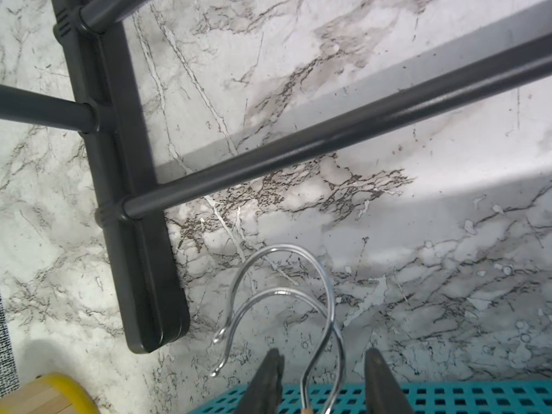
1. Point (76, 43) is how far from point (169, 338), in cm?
They're about 24.6 cm apart.
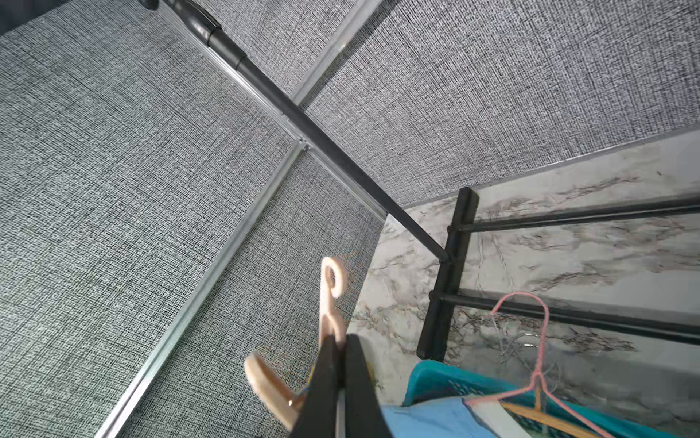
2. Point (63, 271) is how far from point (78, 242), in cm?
They're about 5.2 cm apart.
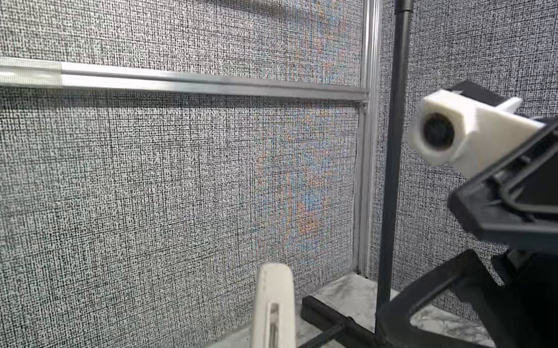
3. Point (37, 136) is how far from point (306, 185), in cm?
They're about 55.5 cm apart.
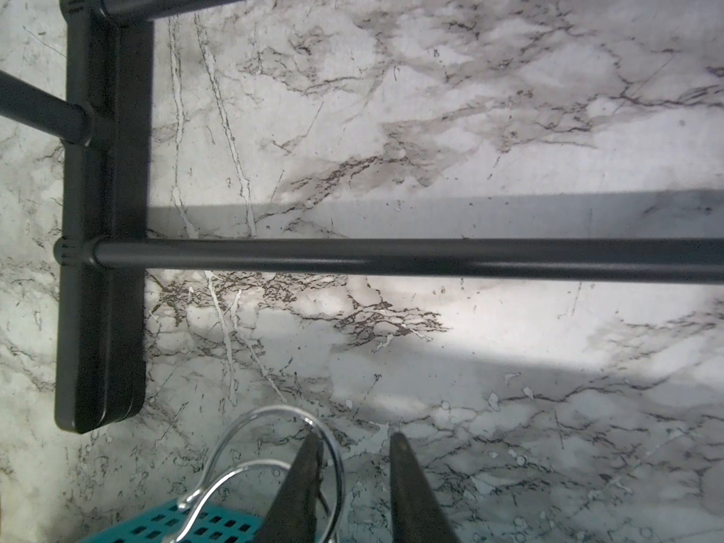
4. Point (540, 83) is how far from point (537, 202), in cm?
They're about 6.0 cm apart.
